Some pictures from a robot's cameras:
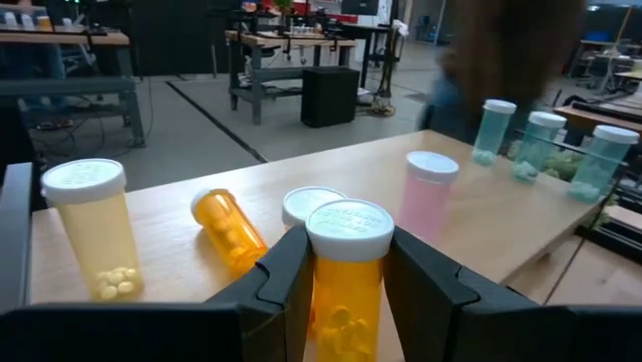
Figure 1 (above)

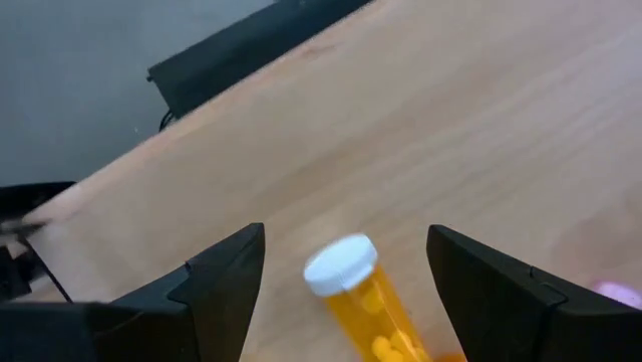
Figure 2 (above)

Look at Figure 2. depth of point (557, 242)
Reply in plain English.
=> The range from the camera to point (557, 242) is 12.9 cm.
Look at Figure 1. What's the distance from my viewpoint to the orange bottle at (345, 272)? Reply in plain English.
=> The orange bottle at (345, 272) lies at roughly 9.0 cm from the camera.
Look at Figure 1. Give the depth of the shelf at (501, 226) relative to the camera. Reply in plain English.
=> From where the picture was taken, the shelf at (501, 226) is about 22.4 cm away.
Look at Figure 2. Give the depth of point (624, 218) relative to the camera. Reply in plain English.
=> From the lens, point (624, 218) is about 13.2 cm away.
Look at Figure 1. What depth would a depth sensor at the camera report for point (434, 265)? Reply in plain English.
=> Looking through the camera, point (434, 265) is about 7.5 cm away.
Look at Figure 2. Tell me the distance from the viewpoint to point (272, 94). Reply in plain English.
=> The camera sees point (272, 94) at a depth of 12.0 cm.
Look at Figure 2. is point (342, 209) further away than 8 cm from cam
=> yes
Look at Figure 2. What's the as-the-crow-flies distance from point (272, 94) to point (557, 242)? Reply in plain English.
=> Point (557, 242) lies at a distance from point (272, 94) of about 12.7 cm.
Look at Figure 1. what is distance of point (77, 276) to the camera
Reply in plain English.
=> Measured from the camera, point (77, 276) is 15.9 cm away.
